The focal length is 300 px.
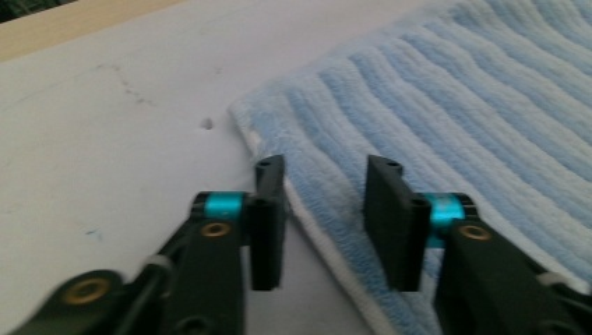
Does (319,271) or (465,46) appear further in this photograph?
(465,46)

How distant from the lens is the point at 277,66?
0.497 feet

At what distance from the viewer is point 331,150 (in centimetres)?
12.6

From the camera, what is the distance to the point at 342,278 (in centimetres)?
10.0

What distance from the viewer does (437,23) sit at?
17.0cm

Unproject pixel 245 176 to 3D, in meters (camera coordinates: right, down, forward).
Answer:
(-0.020, 0.004, 0.119)

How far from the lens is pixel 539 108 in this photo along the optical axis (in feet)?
0.45

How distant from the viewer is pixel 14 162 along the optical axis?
12.3 centimetres

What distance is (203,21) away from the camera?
17.0 centimetres

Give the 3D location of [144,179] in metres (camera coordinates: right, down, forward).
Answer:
(-0.060, 0.005, 0.119)

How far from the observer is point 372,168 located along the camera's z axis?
0.287 feet

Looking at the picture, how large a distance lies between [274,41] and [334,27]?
3.5cm

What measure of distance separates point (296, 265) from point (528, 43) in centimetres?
17.0

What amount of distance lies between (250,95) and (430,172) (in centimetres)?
8.5

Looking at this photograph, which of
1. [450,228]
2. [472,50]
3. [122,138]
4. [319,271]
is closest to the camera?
[450,228]

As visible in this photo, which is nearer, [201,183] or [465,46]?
[201,183]

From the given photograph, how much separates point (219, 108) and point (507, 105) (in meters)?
0.13
